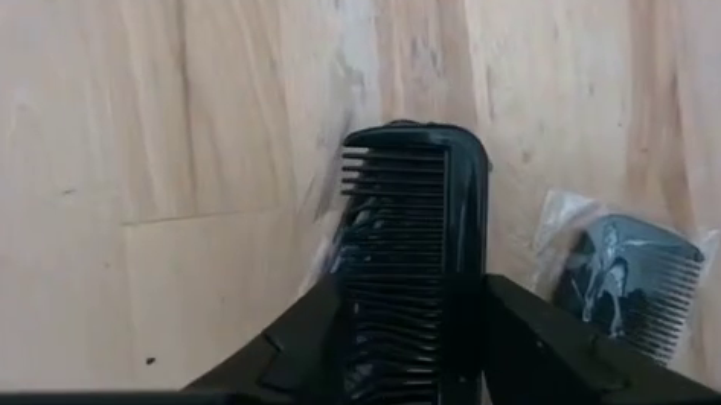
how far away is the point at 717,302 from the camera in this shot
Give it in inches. 5 inches
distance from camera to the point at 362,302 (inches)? 4 inches
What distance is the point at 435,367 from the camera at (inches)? 4 inches
